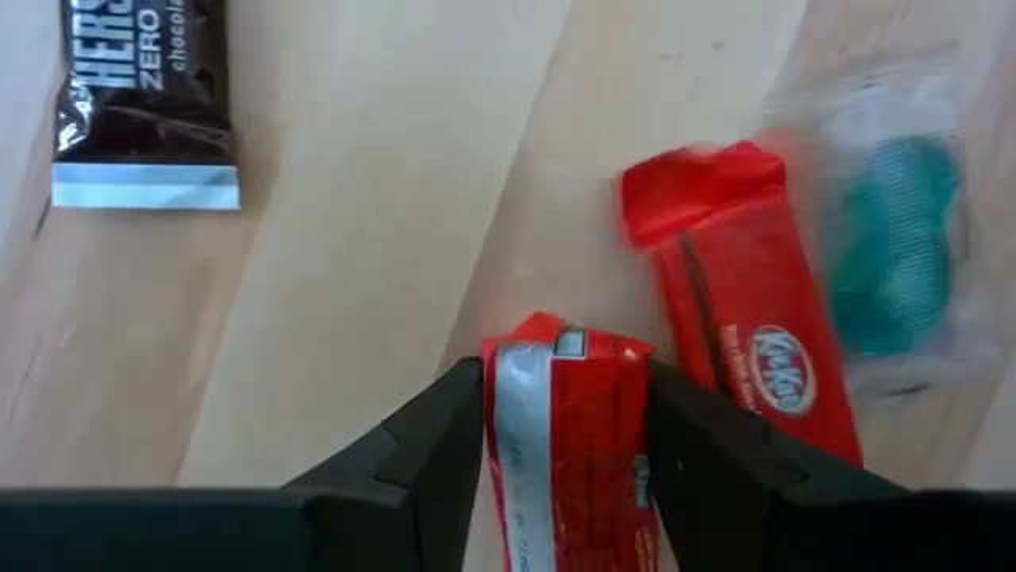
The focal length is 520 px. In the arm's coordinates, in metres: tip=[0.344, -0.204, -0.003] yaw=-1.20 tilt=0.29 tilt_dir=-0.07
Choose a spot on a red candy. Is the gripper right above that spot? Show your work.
Red candy: pixel (565, 421)
Going straight down, the gripper lands at: (560, 380)
Offset right in the picture ≈ -0.003 m
Offset up in the picture ≈ -0.002 m
Picture right, in the arm's axes = (cos(yaw), sin(yaw)) = (cos(-1.20), sin(-1.20)) = (0.362, -0.932)
Picture up, in the arm's axes = (-sin(yaw), cos(yaw)) = (0.932, 0.362)
Move = offset right * picture right + offset up * picture up = -0.003 * (0.362, -0.932) + (-0.002) * (0.932, 0.362) = (-0.003, 0.002) m
New position = tip + move = (0.344, -0.204) + (-0.003, 0.002) = (0.341, -0.202) m
Length of the move = sqrt((-0.003)^2 + 0.002^2) = 0.004 m
Lined up (within 0.02 m)? 0.004 < 0.02, so yes
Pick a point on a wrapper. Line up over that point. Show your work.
Wrapper: pixel (524, 396)
Going straight down, the gripper lands at: (560, 380)
Offset right in the picture ≈ -0.010 m
Offset up in the picture ≈ 0.003 m
Picture right, in the arm's axes = (cos(yaw), sin(yaw)) = (cos(-1.20), sin(-1.20)) = (0.362, -0.932)
Picture up, in the arm's axes = (-sin(yaw), cos(yaw)) = (0.932, 0.362)
Move = offset right * picture right + offset up * picture up = -0.010 * (0.362, -0.932) + 0.003 * (0.932, 0.362) = (-0.001, 0.010) m
New position = tip + move = (0.344, -0.204) + (-0.001, 0.010) = (0.343, -0.194) m
Length of the move = sqrt((-0.001)^2 + 0.010^2) = 0.010 m
Lined up already (within 0.02 m)? 0.010 < 0.02, so yes
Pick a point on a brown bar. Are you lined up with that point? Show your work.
Brown bar: pixel (143, 96)
Going straight down, the gripper lands at: (560, 380)
Offset right in the picture ≈ -0.076 m
Offset up in the picture ≈ 0.055 m
Picture right, in the arm's axes = (cos(yaw), sin(yaw)) = (cos(-1.20), sin(-1.20)) = (0.362, -0.932)
Picture up, in the arm's axes = (-sin(yaw), cos(yaw)) = (0.932, 0.362)
Move = offset right * picture right + offset up * picture up = -0.076 * (0.362, -0.932) + 0.055 * (0.932, 0.362) = (0.024, 0.091) m
New position = tip + move = (0.344, -0.204) + (0.024, 0.091) = (0.368, -0.113) m
Length of the move = sqrt(0.024^2 + 0.091^2) = 0.094 m
Lined up (within 0.02 m)? 0.094 >= 0.02, so no
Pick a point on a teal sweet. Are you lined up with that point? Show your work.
Teal sweet: pixel (897, 247)
Going straight down, the gripper lands at: (560, 380)
Offset right in the picture ≈ 0.067 m
Offset up in the picture ≈ 0.028 m
Picture right, in the arm's axes = (cos(yaw), sin(yaw)) = (cos(-1.20), sin(-1.20)) = (0.362, -0.932)
Picture up, in the arm's axes = (-sin(yaw), cos(yaw)) = (0.932, 0.362)
Move = offset right * picture right + offset up * picture up = 0.067 * (0.362, -0.932) + 0.028 * (0.932, 0.362) = (0.050, -0.052) m
New position = tip + move = (0.344, -0.204) + (0.050, -0.052) = (0.394, -0.256) m
Length of the move = sqrt(0.050^2 + (-0.052)^2) = 0.072 m
Lined up (within 0.02 m)? 0.072 >= 0.02, so no
